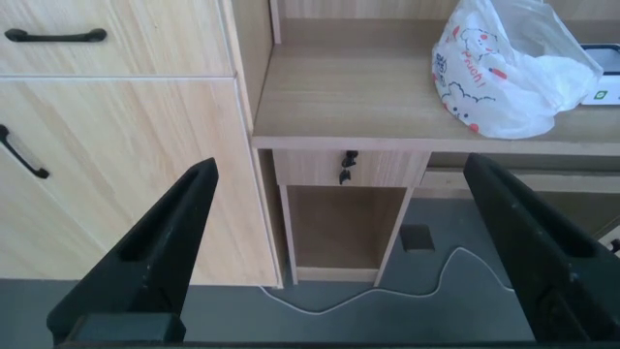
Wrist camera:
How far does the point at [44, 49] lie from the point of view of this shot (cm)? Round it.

Approximately 41 cm.

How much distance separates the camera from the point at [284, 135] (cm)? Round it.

51 cm from the camera.

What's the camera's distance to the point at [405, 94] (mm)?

Depth: 578 mm.

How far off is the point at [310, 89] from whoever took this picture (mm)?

Estimated at 590 mm.

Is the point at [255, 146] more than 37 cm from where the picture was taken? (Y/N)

Y

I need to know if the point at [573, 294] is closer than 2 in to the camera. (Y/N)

N

